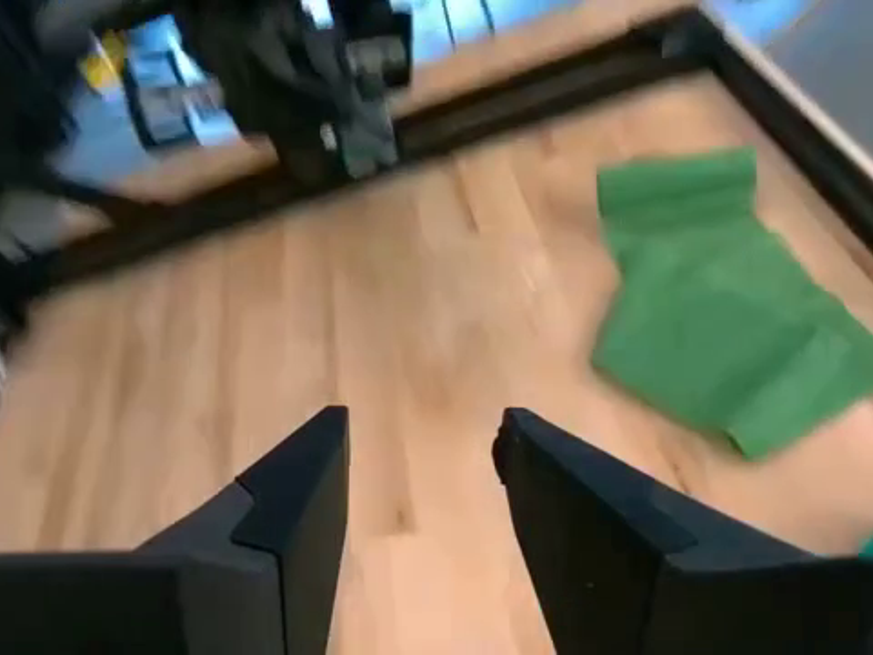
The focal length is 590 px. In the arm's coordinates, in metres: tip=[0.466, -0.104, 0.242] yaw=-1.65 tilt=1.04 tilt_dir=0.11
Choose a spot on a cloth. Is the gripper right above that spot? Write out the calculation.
Cloth: at (733, 344)
Where the gripper would land: (542, 652)
Offset right in the image ≈ 0.140 m
Offset up in the image ≈ 0.158 m
Image right, in the arm's axes = (cos(yaw), sin(yaw)) = (cos(-1.65), sin(-1.65)) = (-0.079, -0.997)
Image up, in the arm's axes = (-sin(yaw), cos(yaw)) = (0.997, -0.079)
Move = offset right × image right + offset up × image up = 0.140 × (-0.079, -0.997) + 0.158 × (0.997, -0.079) = (0.146, -0.152) m
Target = tip + move = (0.466, -0.104) + (0.146, -0.152) = (0.612, -0.256) m
Distance to move = √(0.146² + (-0.152)²) = 0.211 m
Lined up (within 0.02 m)? 0.211 ≥ 0.02, so no
